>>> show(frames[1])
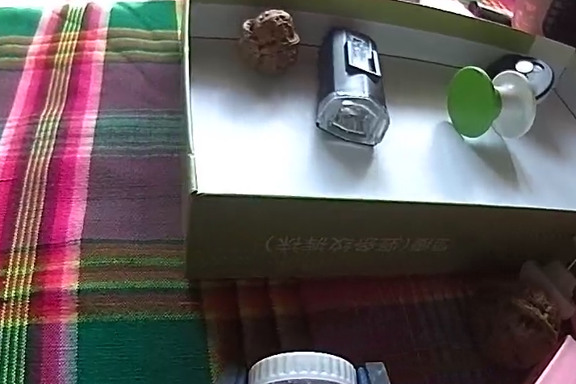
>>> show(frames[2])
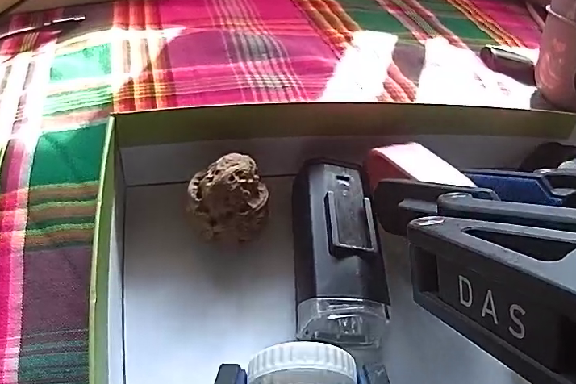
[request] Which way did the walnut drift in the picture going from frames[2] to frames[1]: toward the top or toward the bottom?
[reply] toward the top
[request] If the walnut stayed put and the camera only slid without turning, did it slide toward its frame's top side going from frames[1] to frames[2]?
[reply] yes
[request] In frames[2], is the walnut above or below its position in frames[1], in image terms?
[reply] below
